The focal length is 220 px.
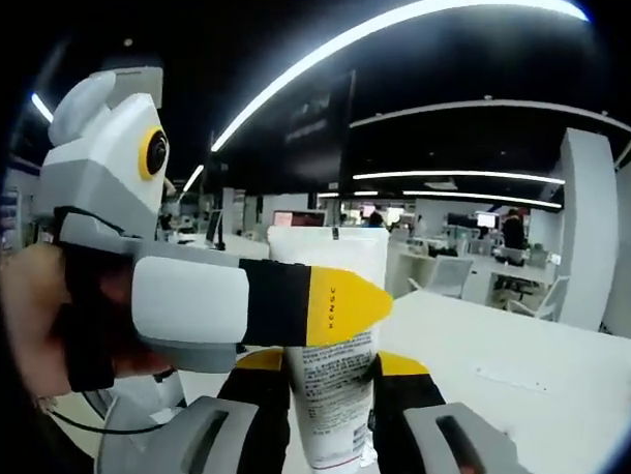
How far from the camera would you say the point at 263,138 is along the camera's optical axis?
2.844 feet

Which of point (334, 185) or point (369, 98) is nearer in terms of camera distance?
point (334, 185)

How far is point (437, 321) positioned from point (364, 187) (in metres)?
5.737

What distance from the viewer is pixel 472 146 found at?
304.4 cm

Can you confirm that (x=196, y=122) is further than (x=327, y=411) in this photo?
Yes

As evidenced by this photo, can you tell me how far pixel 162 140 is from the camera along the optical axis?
3.25 inches

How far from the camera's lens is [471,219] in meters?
4.751

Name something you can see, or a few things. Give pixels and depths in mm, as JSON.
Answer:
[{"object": "white skincare tube", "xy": [334, 391], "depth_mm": 84}]

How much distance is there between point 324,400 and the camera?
8.3 cm

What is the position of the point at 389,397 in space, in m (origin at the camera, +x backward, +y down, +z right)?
(-0.059, 0.057, 0.026)

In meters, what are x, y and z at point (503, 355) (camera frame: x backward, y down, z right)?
(-0.403, 0.353, 0.566)

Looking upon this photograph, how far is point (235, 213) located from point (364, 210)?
11.363 feet

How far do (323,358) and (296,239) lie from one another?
0.053 meters

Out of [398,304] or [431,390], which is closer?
[431,390]

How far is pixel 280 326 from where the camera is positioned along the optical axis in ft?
0.190

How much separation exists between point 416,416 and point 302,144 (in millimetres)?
671

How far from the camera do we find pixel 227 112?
2.830 meters

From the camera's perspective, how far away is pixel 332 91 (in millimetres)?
529
